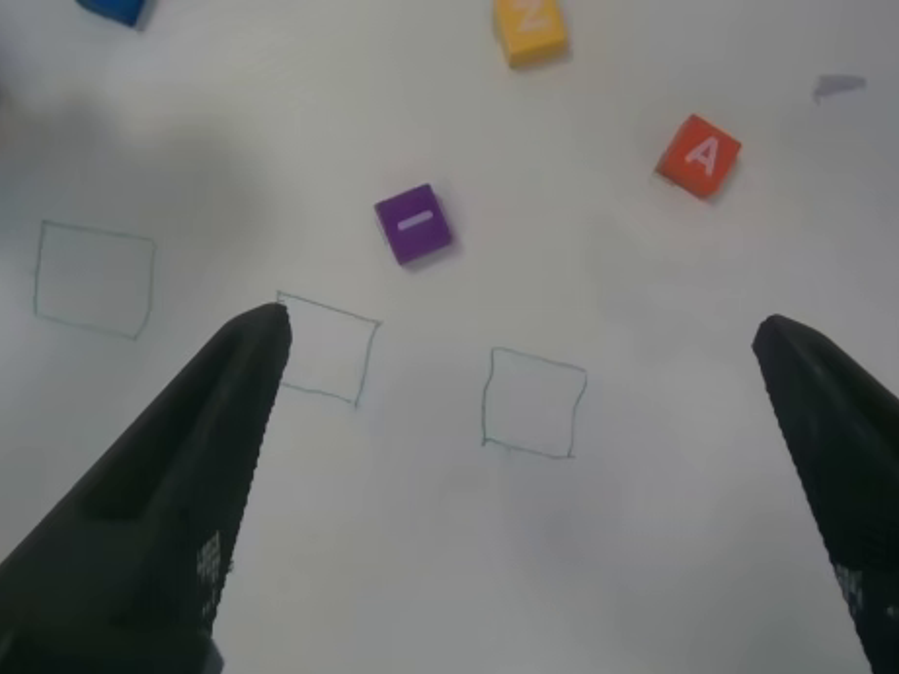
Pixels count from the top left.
If the matte purple cube at (410,213) shifted slightly left in the frame, would the horizontal distance between the matte purple cube at (410,213) and the block at (701,154) shrink? no
If the block at (701,154) were moved slightly leftward in the frame, would it get farther from the matte purple cube at (410,213) in the image? no
